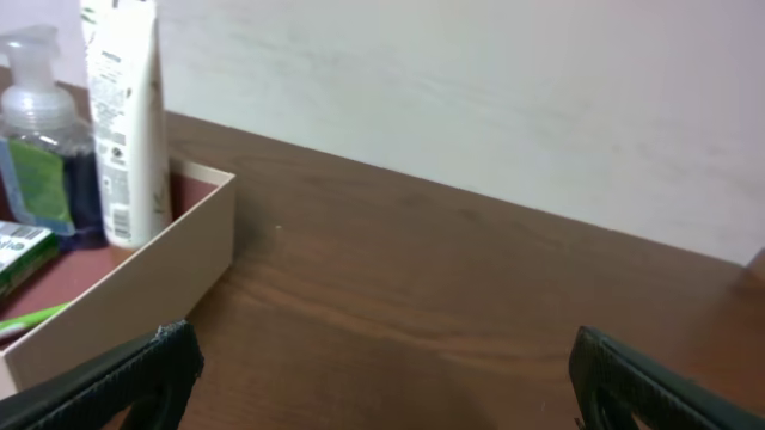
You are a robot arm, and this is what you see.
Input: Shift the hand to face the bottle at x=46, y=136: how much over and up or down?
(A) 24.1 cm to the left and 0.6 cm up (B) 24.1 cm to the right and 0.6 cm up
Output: A
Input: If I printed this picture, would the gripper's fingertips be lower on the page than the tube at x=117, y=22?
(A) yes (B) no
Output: A
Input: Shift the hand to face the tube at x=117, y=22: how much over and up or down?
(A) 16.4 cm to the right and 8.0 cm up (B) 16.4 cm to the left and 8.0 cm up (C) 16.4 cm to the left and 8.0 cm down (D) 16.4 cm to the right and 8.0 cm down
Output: B
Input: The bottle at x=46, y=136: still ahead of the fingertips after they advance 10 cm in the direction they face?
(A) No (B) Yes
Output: B
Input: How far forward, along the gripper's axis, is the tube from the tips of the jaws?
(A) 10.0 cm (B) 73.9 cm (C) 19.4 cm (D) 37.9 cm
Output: C
